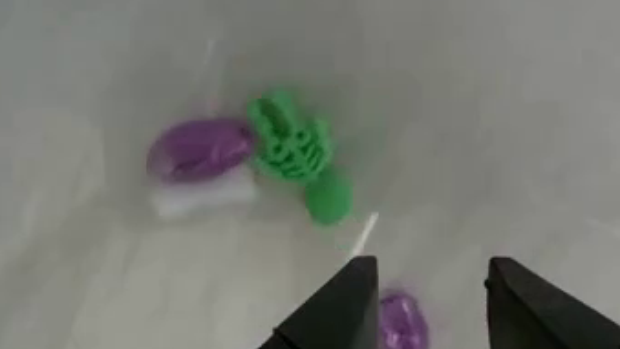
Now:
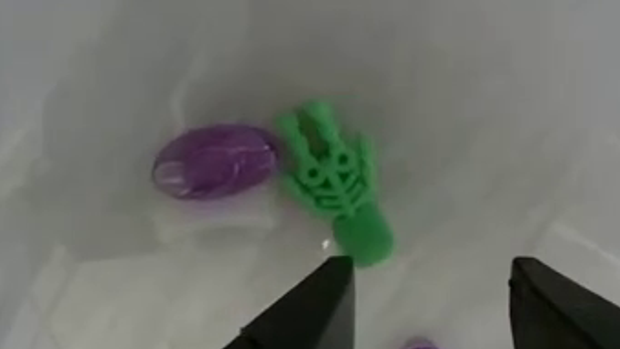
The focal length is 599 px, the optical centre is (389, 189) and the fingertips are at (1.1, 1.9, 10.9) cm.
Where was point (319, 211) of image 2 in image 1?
[287, 181]
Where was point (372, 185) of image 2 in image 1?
[328, 153]
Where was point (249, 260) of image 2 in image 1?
[236, 229]
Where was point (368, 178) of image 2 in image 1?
[324, 147]
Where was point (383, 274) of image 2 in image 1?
[352, 234]
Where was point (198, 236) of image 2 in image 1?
[191, 212]
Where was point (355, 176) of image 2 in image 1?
[313, 147]
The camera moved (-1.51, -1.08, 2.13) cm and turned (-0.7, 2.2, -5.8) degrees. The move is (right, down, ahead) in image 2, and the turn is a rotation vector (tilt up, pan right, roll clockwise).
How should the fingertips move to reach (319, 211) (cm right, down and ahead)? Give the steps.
Match in image 1: (287, 181)
Lens distortion: small
With the camera's turn undone = (287, 181) rotated by (0.7, -2.2, 5.8) degrees = (265, 162)
Shift in x = 265 - 319 = -54 px
Pixels from centre = 265 - 389 = -124 px
Depth = (focal length * move right - pixels from centre * move ahead) / shift = (599 * (-1.51) - (-124) * 2.13) / (-54) = (-904.49 - (-264.12)) / (-54) = -640.37 / (-54) = 11.9 cm
Right of the camera = (x - centre x) * depth / focal length = (319 - 389) * 11.9 / 599 = -1.4 cm
Down from the camera = (y - centre y) * depth / focal length = (211 - 189) * 11.9 / 599 = 0.4 cm
Offset = (right, down, depth) - fingertips = (-1.4, 0.4, 11.9) - (1.1, 1.9, 10.9) = (-2.5, -1.5, 1.0) cm
Would closing now pinch that exact spot? maybe
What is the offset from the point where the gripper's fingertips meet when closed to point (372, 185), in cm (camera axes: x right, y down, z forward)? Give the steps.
Match in image 1: (328, 153)
Lens distortion: small
With the camera's turn undone = (328, 153) rotated by (0.7, -2.2, 5.8) degrees = (309, 138)
Shift in x = 309 - 372 = -63 px
Pixels from centre = 309 - 389 = -80 px
Depth = (focal length * move right - pixels from centre * move ahead) / shift = (599 * (-1.51) - (-80) * 2.13) / (-63) = (-904.49 - (-170.4)) / (-63) = -734.09 / (-63) = 11.7 cm
Right of the camera = (x - centre x) * depth / focal length = (372 - 389) * 11.7 / 599 = -0.3 cm
Down from the camera = (y - centre y) * depth / focal length = (185 - 189) * 11.7 / 599 = -0.1 cm
Offset = (right, down, depth) - fingertips = (-0.3, -0.1, 11.7) - (1.1, 1.9, 10.9) = (-1.4, -2.0, 0.8) cm
Would closing now pinch that exact spot? maybe
